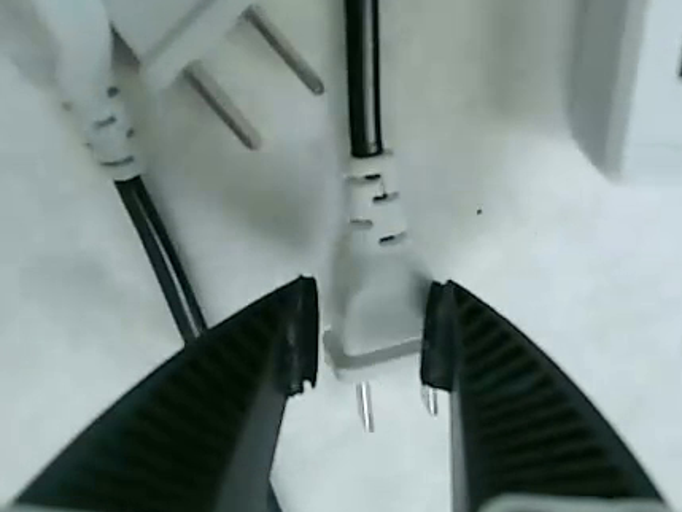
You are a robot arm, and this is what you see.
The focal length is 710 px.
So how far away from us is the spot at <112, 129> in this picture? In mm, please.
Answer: 121 millimetres
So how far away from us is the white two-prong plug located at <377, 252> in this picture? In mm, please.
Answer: 131 millimetres
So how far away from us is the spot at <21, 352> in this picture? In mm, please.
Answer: 145 millimetres
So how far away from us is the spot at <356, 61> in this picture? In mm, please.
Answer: 117 millimetres
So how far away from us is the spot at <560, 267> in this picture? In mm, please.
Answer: 138 millimetres
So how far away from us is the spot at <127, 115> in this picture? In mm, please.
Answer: 123 millimetres
